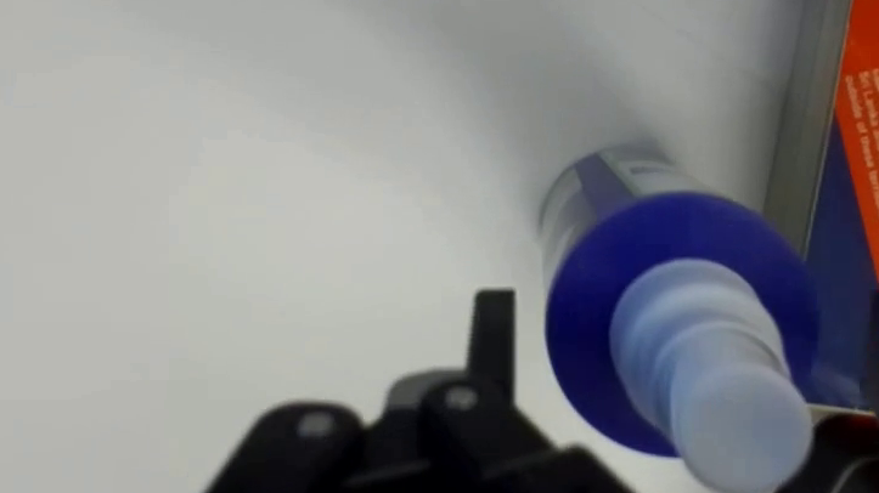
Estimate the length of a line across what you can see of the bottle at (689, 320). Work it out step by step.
Actual size ≈ 5.2 cm
Opposite edges: (545, 320), (817, 320)
Size in pixels = 817 - 545 = 272 px
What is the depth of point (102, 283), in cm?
31.4
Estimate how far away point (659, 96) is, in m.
0.301
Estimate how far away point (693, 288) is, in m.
0.149
